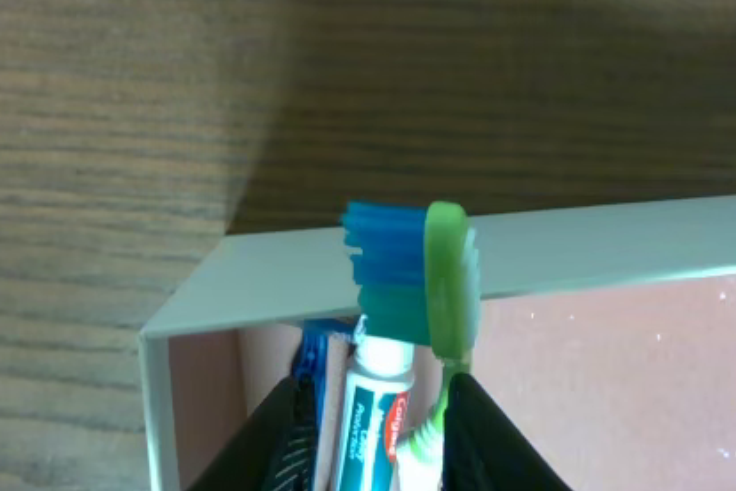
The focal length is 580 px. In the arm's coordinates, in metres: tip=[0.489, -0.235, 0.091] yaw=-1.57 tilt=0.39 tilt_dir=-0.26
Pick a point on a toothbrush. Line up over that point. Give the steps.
Toothbrush: at (406, 299)
Going straight down, the gripper lands at: (331, 279)
Offset right in the image ≈ 0.006 m
Offset up in the image ≈ 0.020 m (measured in the arm's xy plane; from this camera angle, the point appears below the landing spot)
Image right, in the arm's axes = (cos(yaw), sin(yaw)) = (cos(-1.57), sin(-1.57)) = (0.001, -1.000)
Image up, in the arm's axes = (-sin(yaw), cos(yaw)) = (1.000, 0.001)
Move = offset right × image right + offset up × image up = 0.006 × (0.001, -1.000) + 0.020 × (1.000, 0.001) = (0.020, -0.006) m
Target = tip + move = (0.489, -0.235) + (0.020, -0.006) = (0.509, -0.241) m
Distance to move = √(0.020² + (-0.006)²) = 0.021 m
Lined up before the move (within 0.02 m)? 0.021 ≥ 0.02, so no
